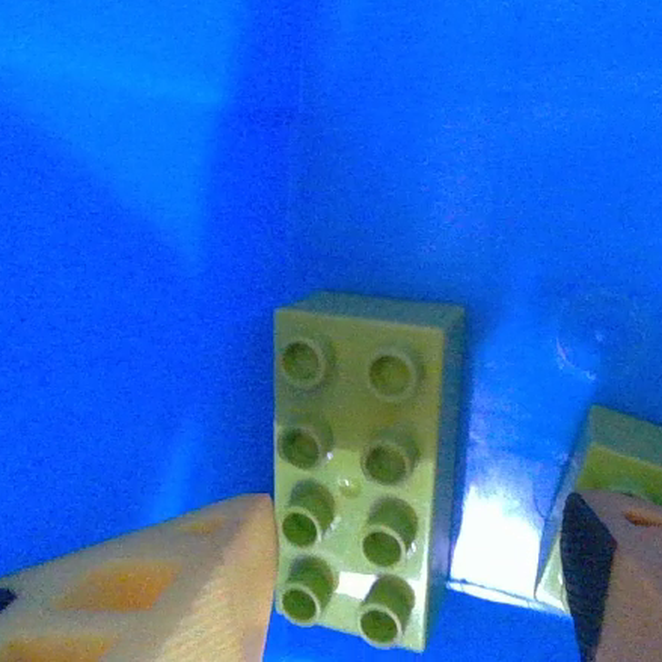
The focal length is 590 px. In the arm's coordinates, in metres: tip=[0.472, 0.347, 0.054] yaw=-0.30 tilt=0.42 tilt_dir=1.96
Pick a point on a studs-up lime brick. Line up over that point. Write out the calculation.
Studs-up lime brick: at (365, 367)
Where the gripper would land: (432, 503)
Error right in the picture ≈ -0.011 m
Error up in the picture ≈ 0.024 m
Picture right, in the arm's axes = (cos(yaw), sin(yaw)) = (cos(-0.30), sin(-0.30)) = (0.955, -0.296)
Picture up, in the arm's axes = (-sin(yaw), cos(yaw)) = (0.296, 0.955)
Move = error right · picture right + error up · picture up = -0.011 · (0.955, -0.296) + 0.024 · (0.296, 0.955) = (-0.003, 0.026) m
Goal = tip + move = (0.472, 0.347) + (-0.003, 0.026) = (0.469, 0.373) m
Distance to move = √((-0.003)² + 0.026²) = 0.026 m
Lined up before the move (within 0.02 m)? 0.026 ≥ 0.02, so no
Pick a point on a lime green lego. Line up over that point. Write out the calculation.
Lime green lego: at (650, 462)
Where the gripper would land: (432, 503)
Error right in the picture ≈ 0.035 m
Error up in the picture ≈ 0.010 m
Picture right, in the arm's axes = (cos(yaw), sin(yaw)) = (cos(-0.30), sin(-0.30)) = (0.955, -0.296)
Picture up, in the arm's axes = (-sin(yaw), cos(yaw)) = (0.296, 0.955)
Move = error right · picture right + error up · picture up = 0.035 · (0.955, -0.296) + 0.010 · (0.296, 0.955) = (0.036, -0.001) m
Goal = tip + move = (0.472, 0.347) + (0.036, -0.001) = (0.508, 0.346) m
Distance to move = √(0.036² + (-0.001)²) = 0.036 m
Lined up before the move (within 0.02 m)? 0.036 ≥ 0.02, so no
